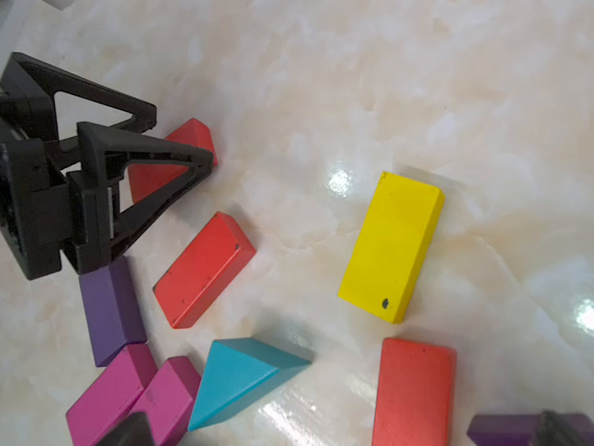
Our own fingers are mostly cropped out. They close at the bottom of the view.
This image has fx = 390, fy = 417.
(1) L/R offset to the purple wedge seen at column 503, row 441 from the tips in inches? Roughly is fine. Positive means right.
Solution: 2
(2) Along the gripper's pointing direction, would the purple wedge seen at column 503, row 441 lie beyond a 0.4 inches advance? Yes or no?
Solution: yes
(3) To aim the TCP right at the purple wedge seen at column 503, row 441, is that up or down in the image?
Solution: down
